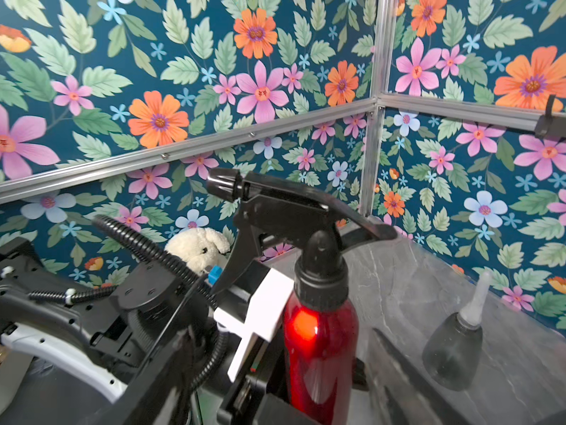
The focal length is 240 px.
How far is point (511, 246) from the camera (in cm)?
55.1
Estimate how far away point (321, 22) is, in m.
0.584
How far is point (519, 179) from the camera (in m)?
0.505
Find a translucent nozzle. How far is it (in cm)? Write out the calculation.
Pixel: (475, 298)
Edge pixels: (468, 323), (482, 274)
Apparent size = √((482 - 468)² + (323 - 274)²) = 51 px
True size ≈ 8.0 cm
Depth = focal length · true size / apparent size = 240 · 8.0 / 51 = 37.6 cm
